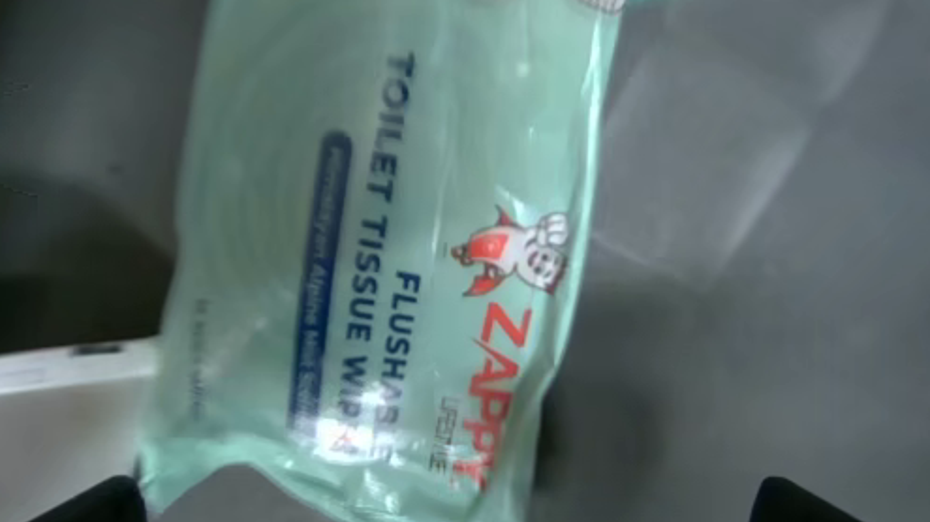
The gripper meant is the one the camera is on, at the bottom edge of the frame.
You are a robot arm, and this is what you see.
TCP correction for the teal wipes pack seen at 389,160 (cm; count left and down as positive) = [1, -5]
